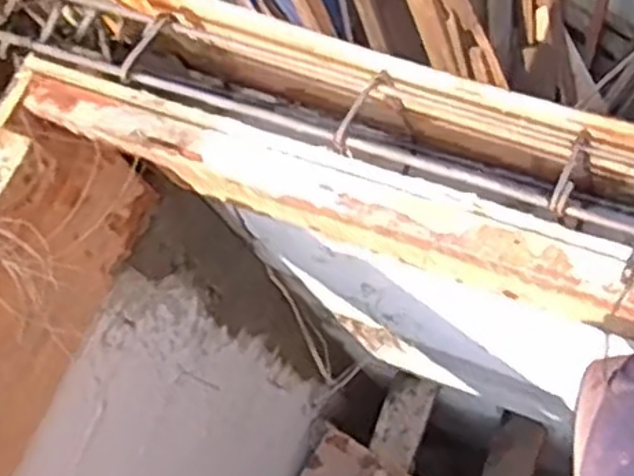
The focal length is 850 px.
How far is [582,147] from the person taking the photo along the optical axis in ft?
2.338

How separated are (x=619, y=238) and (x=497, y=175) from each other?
0.626ft

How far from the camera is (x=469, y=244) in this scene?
0.701 metres

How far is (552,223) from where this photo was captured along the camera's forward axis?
0.687 metres

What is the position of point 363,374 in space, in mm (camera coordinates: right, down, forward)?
(138, 376, 2355)

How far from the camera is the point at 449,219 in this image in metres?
0.707

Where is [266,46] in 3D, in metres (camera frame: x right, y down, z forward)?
(-0.045, -0.185, 0.838)

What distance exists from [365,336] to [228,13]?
1166 mm

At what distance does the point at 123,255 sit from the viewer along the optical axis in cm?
110.3

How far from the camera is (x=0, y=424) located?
100.6 centimetres

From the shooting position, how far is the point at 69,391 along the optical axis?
1181mm

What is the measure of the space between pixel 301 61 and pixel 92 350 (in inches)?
21.25

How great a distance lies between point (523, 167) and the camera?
834 millimetres

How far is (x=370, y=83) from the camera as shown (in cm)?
78.8

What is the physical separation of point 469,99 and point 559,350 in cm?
78.1

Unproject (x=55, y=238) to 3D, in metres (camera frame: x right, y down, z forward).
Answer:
(-0.268, 0.000, 0.964)

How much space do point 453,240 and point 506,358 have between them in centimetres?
81.8
